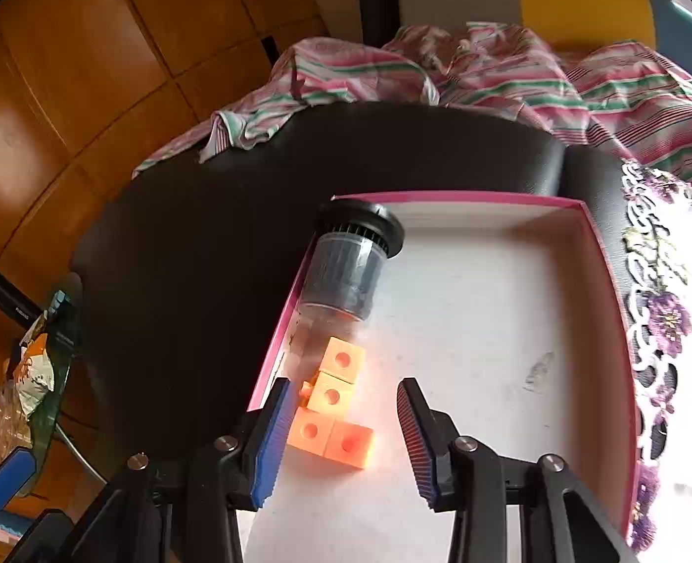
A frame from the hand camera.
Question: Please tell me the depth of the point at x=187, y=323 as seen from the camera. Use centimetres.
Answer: 24.1 centimetres.

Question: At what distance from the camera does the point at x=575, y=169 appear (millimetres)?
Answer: 233 millimetres.

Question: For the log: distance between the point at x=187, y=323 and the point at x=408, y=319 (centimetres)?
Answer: 18.9 centimetres.

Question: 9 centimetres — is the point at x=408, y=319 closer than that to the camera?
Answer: Nope.

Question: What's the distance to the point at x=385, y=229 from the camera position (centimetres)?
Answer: 17.1 centimetres.

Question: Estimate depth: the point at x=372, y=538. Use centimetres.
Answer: 10.8 centimetres.

